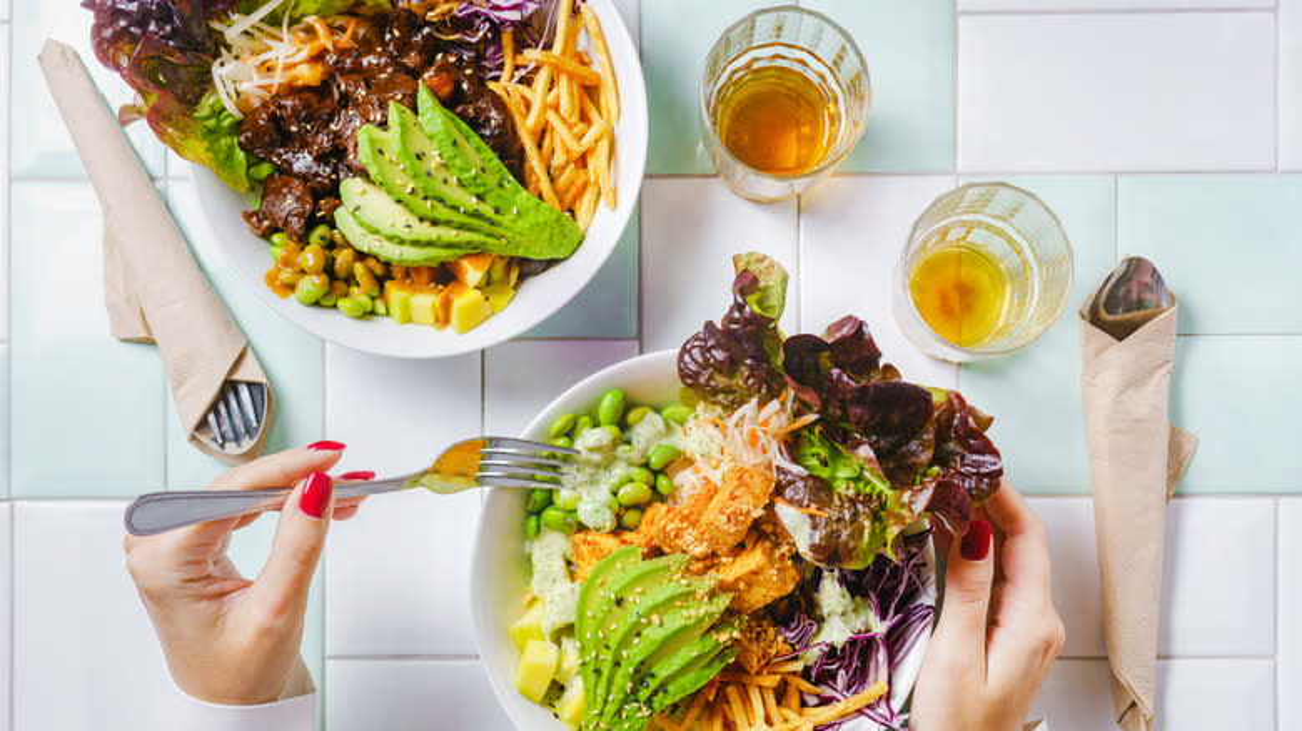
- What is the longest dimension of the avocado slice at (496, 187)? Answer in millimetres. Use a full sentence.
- The estimated length of the avocado slice at (496, 187) is 91 millimetres.
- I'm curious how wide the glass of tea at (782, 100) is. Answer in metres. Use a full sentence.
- The width across the glass of tea at (782, 100) works out to 0.077 metres.
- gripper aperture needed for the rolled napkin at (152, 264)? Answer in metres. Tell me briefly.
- Width-wise, the rolled napkin at (152, 264) comes in at 0.044 metres.
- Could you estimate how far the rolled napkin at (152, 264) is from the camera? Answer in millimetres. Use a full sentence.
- The rolled napkin at (152, 264) appears at a camera distance of 470 millimetres.
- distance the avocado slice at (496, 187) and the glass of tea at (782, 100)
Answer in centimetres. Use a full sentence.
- The direct distance between the avocado slice at (496, 187) and the glass of tea at (782, 100) works out to 14.6 centimetres.
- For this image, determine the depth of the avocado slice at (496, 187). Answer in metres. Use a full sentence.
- Measured from the camera, the avocado slice at (496, 187) is 0.412 metres away.
